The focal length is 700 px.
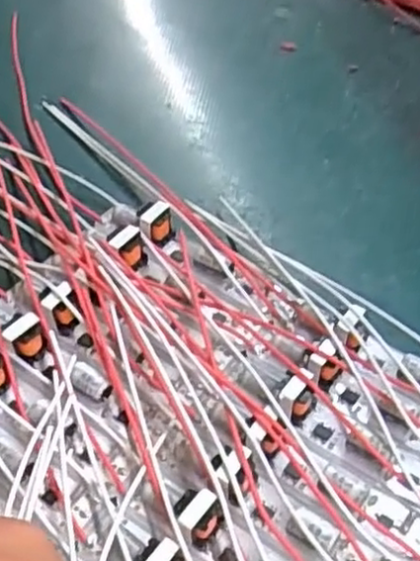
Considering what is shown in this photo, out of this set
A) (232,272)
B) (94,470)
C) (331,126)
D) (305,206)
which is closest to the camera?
(94,470)

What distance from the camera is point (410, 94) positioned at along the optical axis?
11.82 inches

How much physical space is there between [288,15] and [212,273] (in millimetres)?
162

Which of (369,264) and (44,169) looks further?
(44,169)

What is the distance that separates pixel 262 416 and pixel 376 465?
34mm

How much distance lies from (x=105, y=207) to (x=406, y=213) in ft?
0.358

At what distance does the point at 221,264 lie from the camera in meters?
0.230

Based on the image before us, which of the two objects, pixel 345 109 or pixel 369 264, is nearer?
pixel 369 264

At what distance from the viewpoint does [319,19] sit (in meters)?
0.335

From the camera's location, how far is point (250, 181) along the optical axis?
28.3 cm

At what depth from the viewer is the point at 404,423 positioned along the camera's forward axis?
191 mm

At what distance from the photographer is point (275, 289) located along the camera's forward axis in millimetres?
225

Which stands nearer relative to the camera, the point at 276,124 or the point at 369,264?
the point at 369,264

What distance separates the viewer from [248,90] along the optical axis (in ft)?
1.017

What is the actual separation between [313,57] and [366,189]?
83 mm

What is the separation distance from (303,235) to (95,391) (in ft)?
0.309

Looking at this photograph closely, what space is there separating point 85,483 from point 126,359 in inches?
1.55

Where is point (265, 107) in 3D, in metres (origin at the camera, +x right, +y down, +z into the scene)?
(0.023, -0.071, 0.304)

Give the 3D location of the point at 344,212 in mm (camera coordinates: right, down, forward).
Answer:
(49, -24, 259)

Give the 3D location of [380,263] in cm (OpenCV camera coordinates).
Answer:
(5.9, -0.6, 24.0)

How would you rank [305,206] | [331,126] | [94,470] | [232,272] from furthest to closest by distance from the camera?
1. [331,126]
2. [305,206]
3. [232,272]
4. [94,470]

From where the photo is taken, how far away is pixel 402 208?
25.7cm

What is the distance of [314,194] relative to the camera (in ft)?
0.862
